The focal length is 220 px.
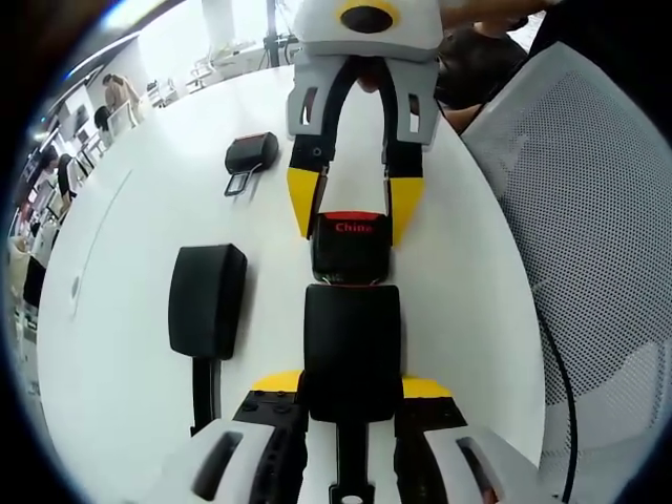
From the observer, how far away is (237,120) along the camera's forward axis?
24.5 centimetres

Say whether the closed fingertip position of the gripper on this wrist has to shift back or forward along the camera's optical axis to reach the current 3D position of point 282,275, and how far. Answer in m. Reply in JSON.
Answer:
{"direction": "forward", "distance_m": 0.029}

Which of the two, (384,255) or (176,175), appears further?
(176,175)

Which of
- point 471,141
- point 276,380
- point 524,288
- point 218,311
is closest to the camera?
point 276,380

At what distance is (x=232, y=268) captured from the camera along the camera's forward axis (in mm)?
128

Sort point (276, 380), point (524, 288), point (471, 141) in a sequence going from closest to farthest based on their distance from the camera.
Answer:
1. point (276, 380)
2. point (524, 288)
3. point (471, 141)

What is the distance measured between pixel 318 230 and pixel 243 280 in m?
0.062

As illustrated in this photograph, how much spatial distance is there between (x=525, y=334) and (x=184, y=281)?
0.248 m

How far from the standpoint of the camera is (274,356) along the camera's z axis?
0.400 feet

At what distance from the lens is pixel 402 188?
0.424ft

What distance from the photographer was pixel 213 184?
0.183 metres

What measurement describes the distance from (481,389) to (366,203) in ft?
0.535

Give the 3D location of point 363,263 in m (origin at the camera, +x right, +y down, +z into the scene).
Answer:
(0.010, -0.003, 0.130)

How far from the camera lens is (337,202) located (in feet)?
0.563

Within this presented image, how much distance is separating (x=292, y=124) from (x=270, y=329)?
0.130 m

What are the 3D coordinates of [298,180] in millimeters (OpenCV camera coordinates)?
(-30, -56, 131)

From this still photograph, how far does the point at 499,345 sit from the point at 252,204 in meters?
0.223

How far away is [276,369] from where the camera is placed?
4.69 inches

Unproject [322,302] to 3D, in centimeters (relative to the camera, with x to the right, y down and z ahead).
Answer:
(-1.1, 1.6, 10.5)

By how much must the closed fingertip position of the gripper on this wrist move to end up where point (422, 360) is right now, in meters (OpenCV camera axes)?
(0.043, -0.002, 0.007)

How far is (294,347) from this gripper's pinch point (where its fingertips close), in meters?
0.038

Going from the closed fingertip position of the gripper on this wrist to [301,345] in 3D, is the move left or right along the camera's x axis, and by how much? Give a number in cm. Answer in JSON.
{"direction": "left", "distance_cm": 3.0}

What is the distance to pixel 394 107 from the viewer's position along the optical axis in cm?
11.3

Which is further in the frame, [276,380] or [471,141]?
[471,141]

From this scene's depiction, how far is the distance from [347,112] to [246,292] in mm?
255

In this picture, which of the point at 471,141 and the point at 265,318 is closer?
the point at 265,318

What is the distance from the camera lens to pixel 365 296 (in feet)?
0.349
